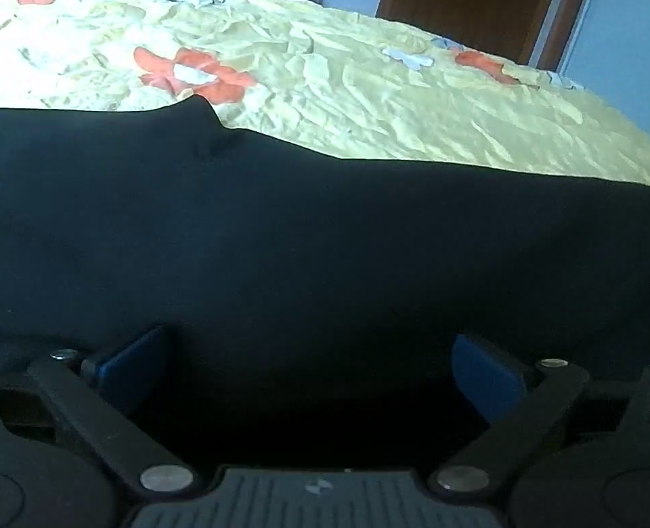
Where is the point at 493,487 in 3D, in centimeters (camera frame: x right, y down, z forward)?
(2.3, 3.1, 6.1)

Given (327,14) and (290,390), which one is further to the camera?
(327,14)

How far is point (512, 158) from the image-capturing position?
14.37 inches

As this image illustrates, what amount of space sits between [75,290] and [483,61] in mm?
628

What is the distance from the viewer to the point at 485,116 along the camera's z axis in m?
0.43

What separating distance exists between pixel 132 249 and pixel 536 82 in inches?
24.78

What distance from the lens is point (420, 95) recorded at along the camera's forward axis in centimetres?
42.5

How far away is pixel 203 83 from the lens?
331mm

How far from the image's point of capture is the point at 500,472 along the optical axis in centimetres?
6.4

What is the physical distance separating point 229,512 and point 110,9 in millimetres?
505

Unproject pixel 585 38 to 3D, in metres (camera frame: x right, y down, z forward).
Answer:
(0.773, -0.643, 1.231)

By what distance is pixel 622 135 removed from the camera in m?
0.53

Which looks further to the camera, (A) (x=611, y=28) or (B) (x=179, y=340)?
(A) (x=611, y=28)

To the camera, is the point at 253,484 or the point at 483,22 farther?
the point at 483,22

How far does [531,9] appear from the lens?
2.15 m

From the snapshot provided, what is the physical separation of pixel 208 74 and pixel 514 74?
0.45m

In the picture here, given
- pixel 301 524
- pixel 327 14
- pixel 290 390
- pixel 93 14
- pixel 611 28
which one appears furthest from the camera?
pixel 611 28

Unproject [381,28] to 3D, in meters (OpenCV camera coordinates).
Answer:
(0.076, -0.308, 0.610)

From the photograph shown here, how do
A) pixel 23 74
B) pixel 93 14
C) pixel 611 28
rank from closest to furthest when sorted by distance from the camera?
pixel 23 74, pixel 93 14, pixel 611 28

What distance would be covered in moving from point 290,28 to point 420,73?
0.509 ft

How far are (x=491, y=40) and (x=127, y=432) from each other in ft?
8.57

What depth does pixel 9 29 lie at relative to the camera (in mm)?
329

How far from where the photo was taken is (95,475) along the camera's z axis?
2.33 inches
